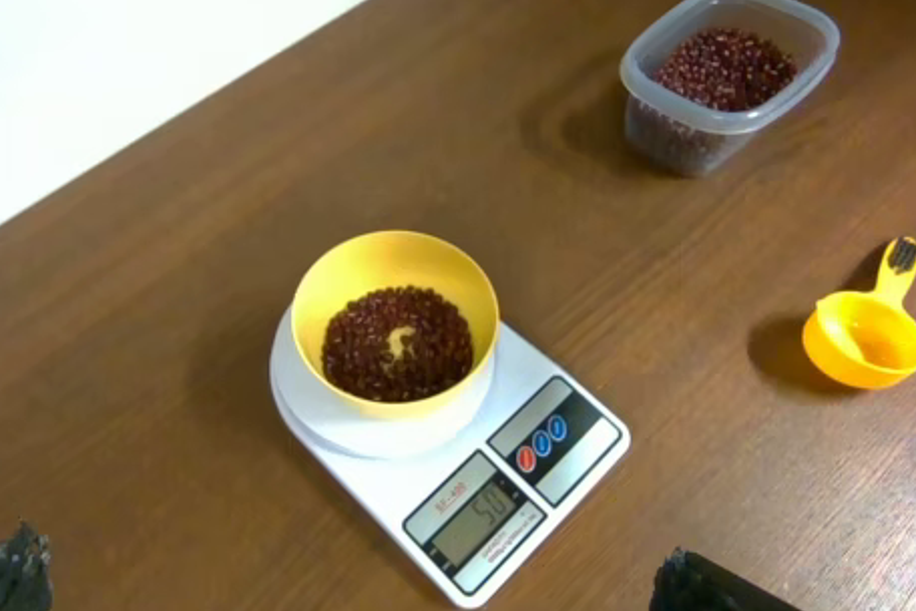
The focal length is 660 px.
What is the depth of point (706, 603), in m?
0.086
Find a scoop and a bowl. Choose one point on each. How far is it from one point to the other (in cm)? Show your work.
Scoop: at (866, 342), depth ≈ 41.6 cm
Bowl: at (396, 258), depth ≈ 41.7 cm
Gap in the image plane ≈ 30.8 cm
Depth gap = 41.7 − 41.6 = 0.1 cm
Straight-line distance = √(gap in the image plane² + depth gap²) = √(30.8² + 0.1²) = 30.8 cm
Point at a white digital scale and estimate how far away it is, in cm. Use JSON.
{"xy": [469, 479], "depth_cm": 39.0}
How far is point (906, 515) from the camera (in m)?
0.383
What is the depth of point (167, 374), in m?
0.467
